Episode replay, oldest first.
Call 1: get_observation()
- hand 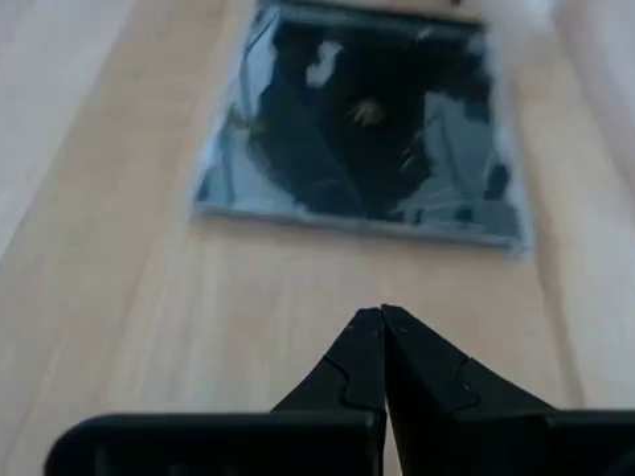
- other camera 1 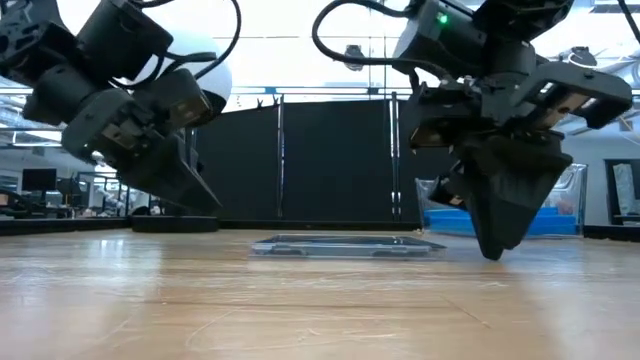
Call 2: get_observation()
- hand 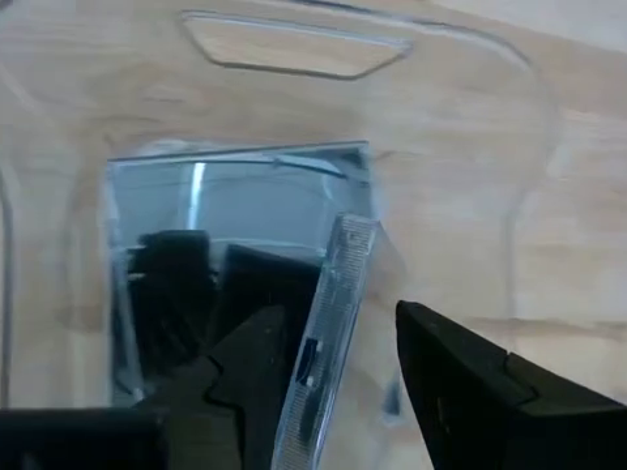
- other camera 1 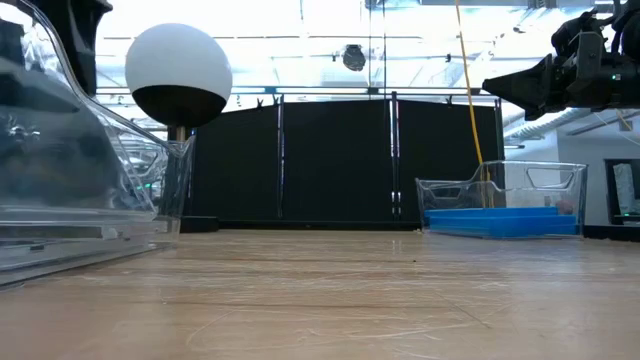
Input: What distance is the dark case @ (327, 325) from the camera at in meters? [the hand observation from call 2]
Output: 0.204 meters
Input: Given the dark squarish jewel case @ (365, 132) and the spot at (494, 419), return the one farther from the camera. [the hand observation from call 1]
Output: The dark squarish jewel case @ (365, 132)
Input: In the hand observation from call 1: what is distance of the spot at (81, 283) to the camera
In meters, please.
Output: 0.143 meters
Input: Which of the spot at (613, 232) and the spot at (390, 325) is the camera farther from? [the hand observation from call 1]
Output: The spot at (613, 232)
